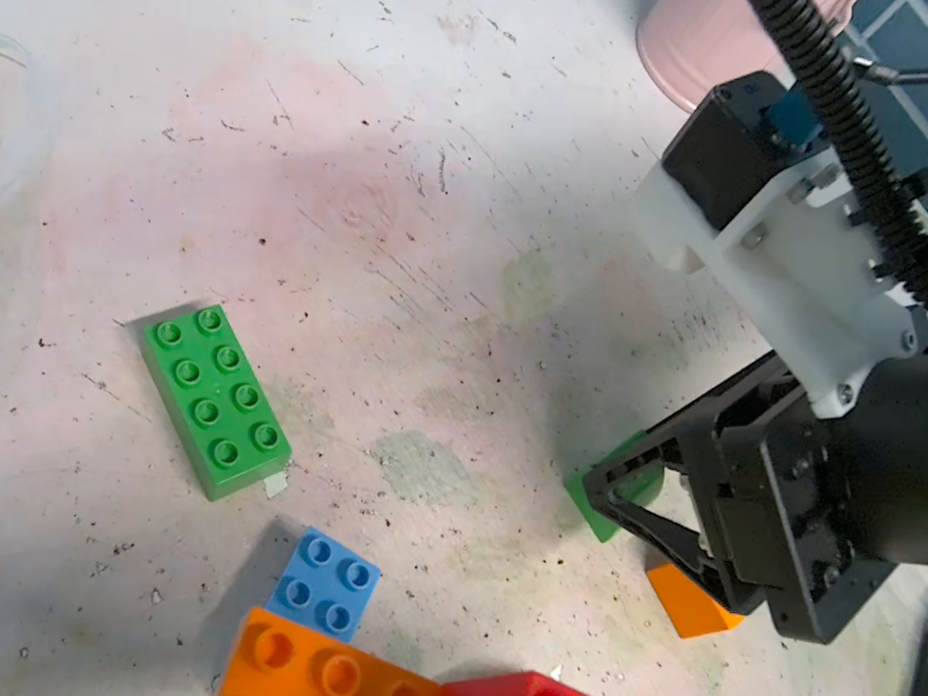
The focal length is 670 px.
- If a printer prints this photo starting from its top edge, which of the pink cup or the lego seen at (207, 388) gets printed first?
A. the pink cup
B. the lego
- A.
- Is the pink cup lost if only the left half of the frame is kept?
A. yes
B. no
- A.
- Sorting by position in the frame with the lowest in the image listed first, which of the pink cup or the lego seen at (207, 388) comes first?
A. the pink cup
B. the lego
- B.
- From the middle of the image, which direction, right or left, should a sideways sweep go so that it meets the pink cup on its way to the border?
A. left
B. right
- B.
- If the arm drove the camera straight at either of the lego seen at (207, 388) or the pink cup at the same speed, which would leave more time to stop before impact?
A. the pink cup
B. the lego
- A.
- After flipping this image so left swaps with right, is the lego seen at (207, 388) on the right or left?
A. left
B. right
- B.
